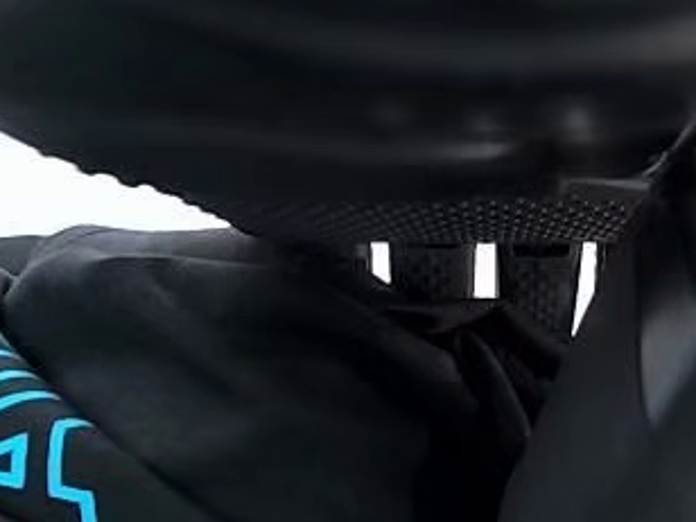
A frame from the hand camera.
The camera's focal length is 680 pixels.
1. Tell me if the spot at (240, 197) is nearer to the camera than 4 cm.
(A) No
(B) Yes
A
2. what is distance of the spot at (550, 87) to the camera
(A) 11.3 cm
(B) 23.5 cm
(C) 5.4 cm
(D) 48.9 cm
C
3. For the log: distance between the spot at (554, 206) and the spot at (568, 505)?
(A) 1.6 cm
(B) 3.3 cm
B
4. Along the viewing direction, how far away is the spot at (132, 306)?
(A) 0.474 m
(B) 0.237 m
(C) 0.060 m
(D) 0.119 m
D
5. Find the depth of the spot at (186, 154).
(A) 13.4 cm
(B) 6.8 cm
B
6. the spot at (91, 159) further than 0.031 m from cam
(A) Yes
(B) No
A
